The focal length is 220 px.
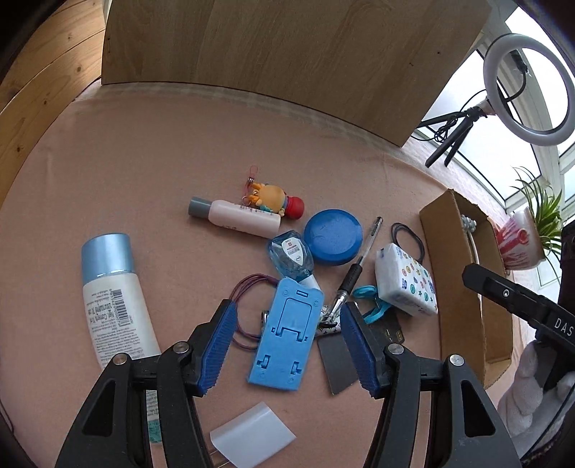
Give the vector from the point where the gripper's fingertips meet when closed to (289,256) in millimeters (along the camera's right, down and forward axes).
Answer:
(0, -27, 33)

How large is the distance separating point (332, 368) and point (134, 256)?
0.176 meters

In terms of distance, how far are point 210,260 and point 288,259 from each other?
0.059 metres

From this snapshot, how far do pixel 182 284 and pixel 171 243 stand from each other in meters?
0.033

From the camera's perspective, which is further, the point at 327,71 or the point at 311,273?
the point at 327,71

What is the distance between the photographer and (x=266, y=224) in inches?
6.58

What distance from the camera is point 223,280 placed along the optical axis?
0.156 m

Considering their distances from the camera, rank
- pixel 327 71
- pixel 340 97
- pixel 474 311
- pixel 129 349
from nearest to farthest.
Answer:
pixel 129 349 < pixel 474 311 < pixel 327 71 < pixel 340 97

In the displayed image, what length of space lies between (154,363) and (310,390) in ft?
0.403

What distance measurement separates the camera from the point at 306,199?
214 mm

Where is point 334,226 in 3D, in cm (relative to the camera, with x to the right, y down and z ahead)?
(3.8, -1.6, 18.3)

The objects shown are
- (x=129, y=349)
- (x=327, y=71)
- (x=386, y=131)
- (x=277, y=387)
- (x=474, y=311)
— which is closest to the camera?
(x=129, y=349)

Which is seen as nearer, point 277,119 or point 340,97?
point 277,119

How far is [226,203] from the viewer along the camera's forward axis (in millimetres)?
161

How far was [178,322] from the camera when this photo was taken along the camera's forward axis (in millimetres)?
133

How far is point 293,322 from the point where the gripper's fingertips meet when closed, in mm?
23

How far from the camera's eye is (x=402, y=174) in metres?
0.308

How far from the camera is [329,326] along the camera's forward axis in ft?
0.501

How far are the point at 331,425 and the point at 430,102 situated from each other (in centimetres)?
47.3

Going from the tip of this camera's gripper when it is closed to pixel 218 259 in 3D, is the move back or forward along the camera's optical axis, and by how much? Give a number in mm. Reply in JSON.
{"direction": "forward", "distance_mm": 30}

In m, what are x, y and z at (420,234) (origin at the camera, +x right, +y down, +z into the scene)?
(0.180, -0.015, 0.265)

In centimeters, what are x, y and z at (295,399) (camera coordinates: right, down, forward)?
(0.5, 11.5, 13.7)

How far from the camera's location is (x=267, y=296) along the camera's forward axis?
163 mm

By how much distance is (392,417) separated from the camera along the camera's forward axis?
42 mm

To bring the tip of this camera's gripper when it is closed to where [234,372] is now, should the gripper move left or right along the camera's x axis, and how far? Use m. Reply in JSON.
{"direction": "left", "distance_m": 0.037}

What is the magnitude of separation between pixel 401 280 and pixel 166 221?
0.639 ft

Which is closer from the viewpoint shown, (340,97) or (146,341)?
(146,341)
